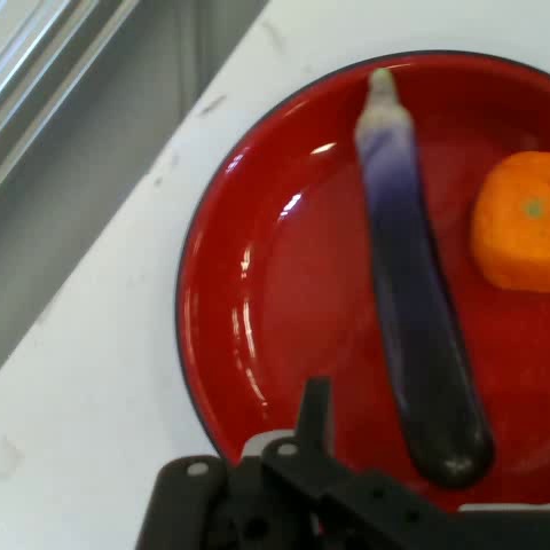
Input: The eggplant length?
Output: 0.177 meters
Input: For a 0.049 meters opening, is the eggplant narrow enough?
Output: Yes
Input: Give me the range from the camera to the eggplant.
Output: 0.314 meters
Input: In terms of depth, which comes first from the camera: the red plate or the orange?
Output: The orange
